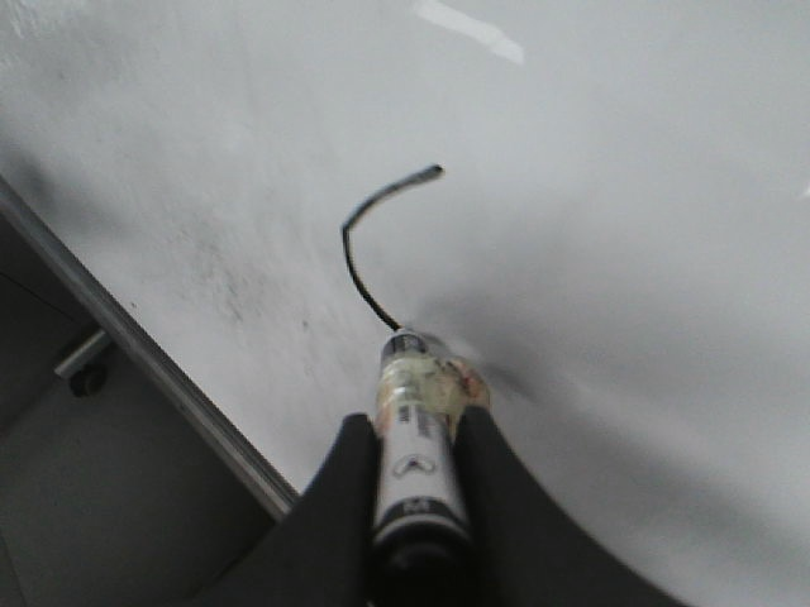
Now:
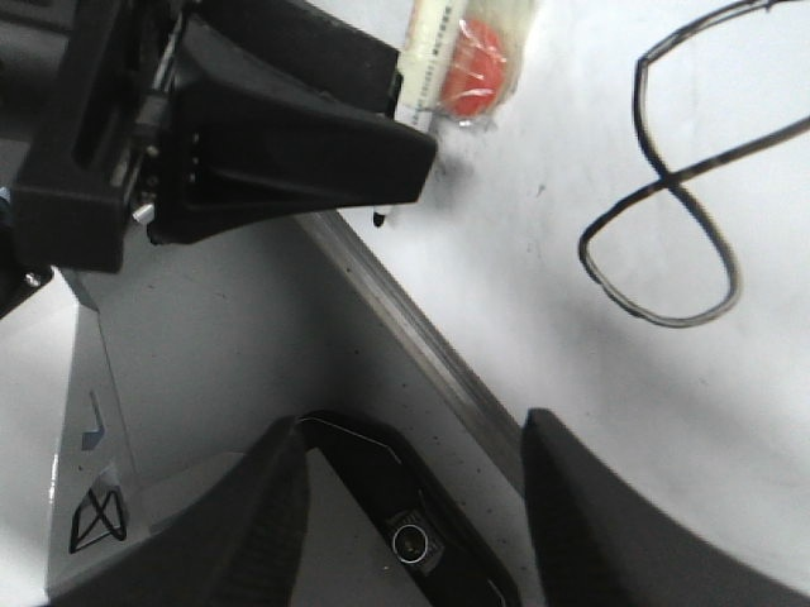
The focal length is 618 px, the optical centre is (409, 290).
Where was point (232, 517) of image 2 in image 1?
on the gripper
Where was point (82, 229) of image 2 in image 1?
moved
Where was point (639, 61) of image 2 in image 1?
[344, 225]
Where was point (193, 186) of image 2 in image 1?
moved
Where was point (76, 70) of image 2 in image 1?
out of view
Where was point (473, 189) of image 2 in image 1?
[263, 330]
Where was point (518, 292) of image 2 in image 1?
[310, 413]
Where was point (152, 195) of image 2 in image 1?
moved
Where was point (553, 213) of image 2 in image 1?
[319, 344]
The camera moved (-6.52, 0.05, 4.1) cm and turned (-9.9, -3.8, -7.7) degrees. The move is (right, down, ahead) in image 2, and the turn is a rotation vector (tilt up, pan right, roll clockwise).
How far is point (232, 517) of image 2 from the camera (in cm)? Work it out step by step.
In image 1: it moves with the camera, so can't triangulate
Depth by eye ≈ 7.9 cm
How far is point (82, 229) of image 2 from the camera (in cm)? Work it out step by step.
In image 1: it moved, so can't triangulate
Depth by eye ≈ 12.2 cm
